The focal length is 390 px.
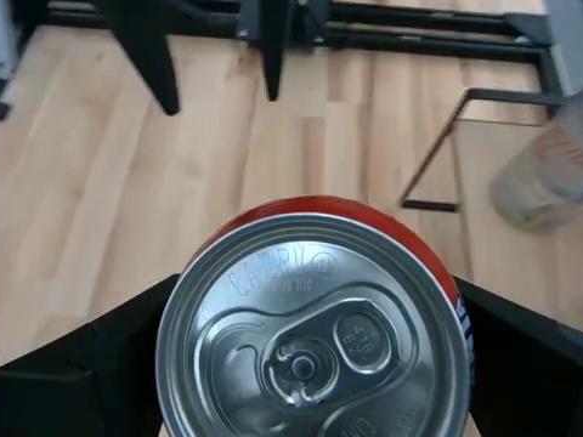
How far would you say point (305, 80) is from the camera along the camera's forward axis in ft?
1.778

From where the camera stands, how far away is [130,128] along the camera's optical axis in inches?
19.43

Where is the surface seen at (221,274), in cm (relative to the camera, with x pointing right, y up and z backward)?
(-1.4, -1.2, -8.0)

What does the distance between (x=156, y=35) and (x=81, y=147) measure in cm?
38.4

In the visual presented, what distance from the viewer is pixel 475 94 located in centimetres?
30.5

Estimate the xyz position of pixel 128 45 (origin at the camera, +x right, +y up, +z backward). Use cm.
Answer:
(-6.1, 6.4, -14.4)

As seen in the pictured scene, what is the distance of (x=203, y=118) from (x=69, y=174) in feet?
0.577

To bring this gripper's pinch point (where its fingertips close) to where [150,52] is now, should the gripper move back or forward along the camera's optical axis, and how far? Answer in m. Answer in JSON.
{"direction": "forward", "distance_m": 0.040}

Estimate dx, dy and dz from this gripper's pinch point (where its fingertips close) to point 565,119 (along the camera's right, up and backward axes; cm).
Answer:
(14.9, 7.5, -11.8)

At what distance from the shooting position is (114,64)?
0.539 meters

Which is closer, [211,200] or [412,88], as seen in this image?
[211,200]

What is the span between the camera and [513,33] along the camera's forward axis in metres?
0.581

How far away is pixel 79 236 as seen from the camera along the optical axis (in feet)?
1.399

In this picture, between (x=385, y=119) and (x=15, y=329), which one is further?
(x=385, y=119)

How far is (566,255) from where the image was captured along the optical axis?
0.935 feet

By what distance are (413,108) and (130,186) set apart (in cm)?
37.5

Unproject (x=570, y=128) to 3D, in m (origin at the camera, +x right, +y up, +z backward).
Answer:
(0.154, 0.050, -0.223)

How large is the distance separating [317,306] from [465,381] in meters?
0.031

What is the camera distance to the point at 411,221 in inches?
17.92

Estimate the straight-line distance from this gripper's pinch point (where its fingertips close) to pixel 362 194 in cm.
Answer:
37.0

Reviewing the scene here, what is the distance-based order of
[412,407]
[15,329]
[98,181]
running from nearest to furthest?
[412,407] → [15,329] → [98,181]

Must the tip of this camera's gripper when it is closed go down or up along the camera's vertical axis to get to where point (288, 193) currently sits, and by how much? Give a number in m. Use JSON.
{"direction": "up", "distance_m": 0.048}

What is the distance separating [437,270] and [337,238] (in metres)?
0.021

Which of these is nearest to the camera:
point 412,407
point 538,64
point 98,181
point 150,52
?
point 412,407

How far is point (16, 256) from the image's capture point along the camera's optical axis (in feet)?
1.352

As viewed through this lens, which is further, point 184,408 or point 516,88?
point 516,88

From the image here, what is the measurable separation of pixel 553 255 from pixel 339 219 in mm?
270
